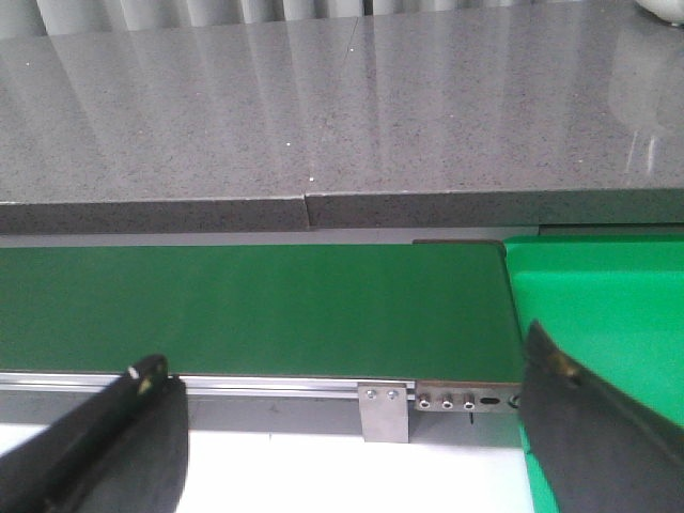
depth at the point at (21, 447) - 7.8 centimeters
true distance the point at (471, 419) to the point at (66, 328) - 32.9 centimeters
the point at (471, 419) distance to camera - 40.7 centimeters
